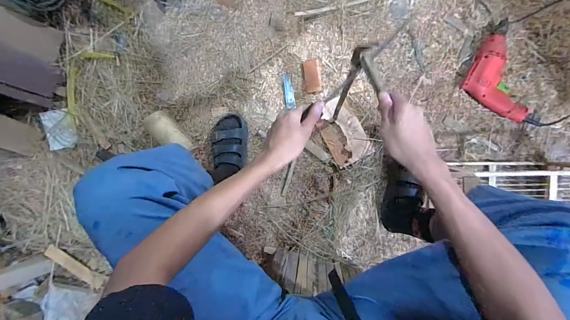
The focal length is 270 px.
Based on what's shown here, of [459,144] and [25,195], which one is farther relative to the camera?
[25,195]

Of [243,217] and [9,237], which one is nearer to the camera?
[243,217]

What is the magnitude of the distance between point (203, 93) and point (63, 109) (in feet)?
1.675

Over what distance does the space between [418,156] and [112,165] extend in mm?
434

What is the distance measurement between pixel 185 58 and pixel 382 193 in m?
0.746

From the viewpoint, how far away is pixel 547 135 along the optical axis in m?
0.723

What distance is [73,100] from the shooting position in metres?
0.915

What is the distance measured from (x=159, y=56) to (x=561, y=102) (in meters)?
1.169

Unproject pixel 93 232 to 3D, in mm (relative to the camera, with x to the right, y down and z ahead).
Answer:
(-254, 96, 355)

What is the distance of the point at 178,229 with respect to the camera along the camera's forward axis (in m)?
0.347

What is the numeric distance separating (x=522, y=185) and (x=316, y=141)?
0.573 m

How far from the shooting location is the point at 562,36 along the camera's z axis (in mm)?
712

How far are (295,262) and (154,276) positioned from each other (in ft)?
1.599

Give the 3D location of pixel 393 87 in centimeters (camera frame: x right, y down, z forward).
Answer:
(31.9, -21.6, 79.2)

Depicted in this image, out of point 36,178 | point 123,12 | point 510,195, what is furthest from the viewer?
point 36,178

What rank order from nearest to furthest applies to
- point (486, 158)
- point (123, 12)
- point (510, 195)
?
point (510, 195) < point (486, 158) < point (123, 12)

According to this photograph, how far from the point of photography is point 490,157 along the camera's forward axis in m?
0.752

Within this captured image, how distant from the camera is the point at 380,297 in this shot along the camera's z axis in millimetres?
466

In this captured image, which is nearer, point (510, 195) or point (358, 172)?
point (510, 195)

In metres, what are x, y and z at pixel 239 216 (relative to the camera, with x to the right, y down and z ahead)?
(-0.144, 0.180, 0.855)

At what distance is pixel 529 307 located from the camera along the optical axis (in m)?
0.286

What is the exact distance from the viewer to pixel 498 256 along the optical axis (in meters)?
0.314

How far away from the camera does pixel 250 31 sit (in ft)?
2.773
